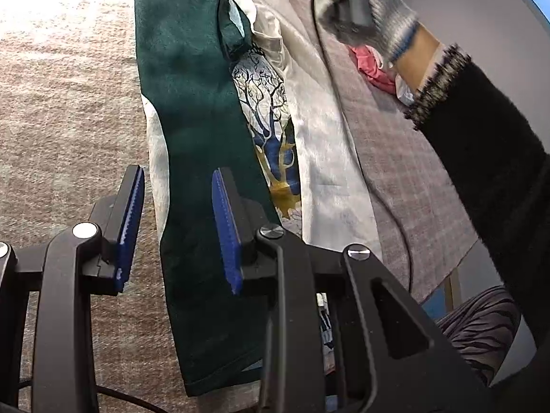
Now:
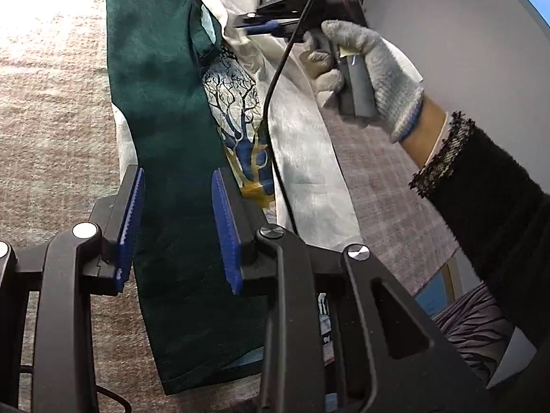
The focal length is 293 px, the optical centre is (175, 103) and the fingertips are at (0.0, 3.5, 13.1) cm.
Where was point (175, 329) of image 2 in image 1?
[198, 331]
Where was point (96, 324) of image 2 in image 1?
[120, 325]
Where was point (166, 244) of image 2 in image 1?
[192, 244]
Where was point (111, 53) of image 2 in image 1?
[140, 43]
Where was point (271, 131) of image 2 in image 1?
[298, 130]
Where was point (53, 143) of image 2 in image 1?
[79, 134]
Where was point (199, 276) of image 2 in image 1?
[217, 278]
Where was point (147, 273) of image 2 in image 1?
[175, 274]
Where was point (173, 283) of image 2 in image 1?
[197, 284]
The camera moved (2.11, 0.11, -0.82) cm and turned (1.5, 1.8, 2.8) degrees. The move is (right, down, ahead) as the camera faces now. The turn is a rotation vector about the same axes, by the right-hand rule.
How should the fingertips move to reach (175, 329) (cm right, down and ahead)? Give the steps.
Match in image 1: (198, 331)
Lens distortion: too large to triangulate
Depth by eye: about 17.4 cm
Right of the camera: about 0.0 cm
Down from the camera: about 17.2 cm
Offset = (right, down, depth) - fingertips = (0.0, 17.2, 17.4) - (0.0, 3.5, 13.1) = (0.0, 13.7, 4.3) cm
Between the fingers? no
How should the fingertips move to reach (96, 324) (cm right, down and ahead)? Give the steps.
Match in image 1: (120, 325)
Lens distortion: too large to triangulate
Depth by eye: about 16.4 cm
Right of the camera: about -5.8 cm
Down from the camera: about 16.3 cm
Offset = (right, down, depth) - fingertips = (-5.8, 16.3, 16.4) - (0.0, 3.5, 13.1) = (-5.8, 12.8, 3.3) cm
Between the fingers? no
